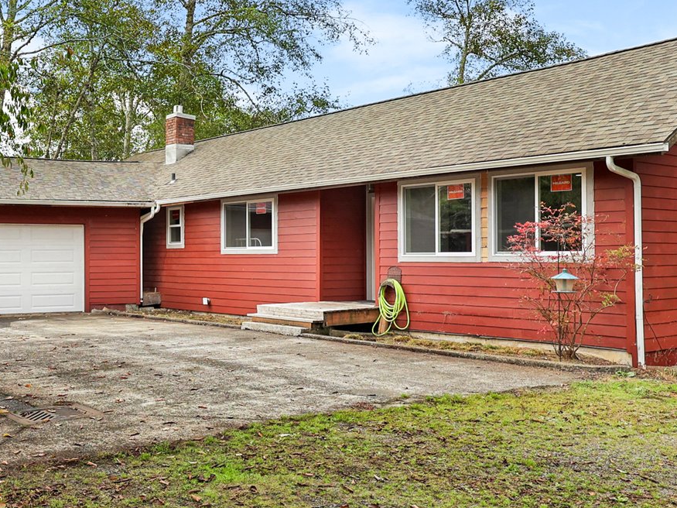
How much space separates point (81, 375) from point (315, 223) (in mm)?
6793

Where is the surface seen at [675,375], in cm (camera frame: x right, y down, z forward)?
(380, 140, 959)

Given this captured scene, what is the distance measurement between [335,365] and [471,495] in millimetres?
5102

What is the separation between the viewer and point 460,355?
10790 millimetres

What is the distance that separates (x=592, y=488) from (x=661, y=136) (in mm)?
5924

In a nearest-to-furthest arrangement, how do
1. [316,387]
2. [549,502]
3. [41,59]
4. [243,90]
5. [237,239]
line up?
[549,502] → [316,387] → [237,239] → [41,59] → [243,90]

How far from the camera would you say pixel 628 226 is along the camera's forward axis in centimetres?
1034

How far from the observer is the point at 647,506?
4.58 meters

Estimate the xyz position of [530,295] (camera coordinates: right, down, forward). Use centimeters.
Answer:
(259, 57, 1122)

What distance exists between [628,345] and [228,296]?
8.56 metres

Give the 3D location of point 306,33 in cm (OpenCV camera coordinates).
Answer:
(-130, -809, 2814)

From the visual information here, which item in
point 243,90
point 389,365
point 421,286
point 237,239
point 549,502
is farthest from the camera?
point 243,90

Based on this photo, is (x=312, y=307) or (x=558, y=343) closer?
(x=558, y=343)

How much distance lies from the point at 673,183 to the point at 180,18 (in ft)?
68.1

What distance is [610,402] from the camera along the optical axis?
764cm

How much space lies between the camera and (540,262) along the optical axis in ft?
36.1

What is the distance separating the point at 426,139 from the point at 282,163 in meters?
3.54

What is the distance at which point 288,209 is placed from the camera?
1494 cm

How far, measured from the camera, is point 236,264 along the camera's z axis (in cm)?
1623

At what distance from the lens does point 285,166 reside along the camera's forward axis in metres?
15.6

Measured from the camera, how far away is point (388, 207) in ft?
43.7

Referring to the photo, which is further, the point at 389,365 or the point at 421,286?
the point at 421,286

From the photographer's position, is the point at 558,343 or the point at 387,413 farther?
the point at 558,343
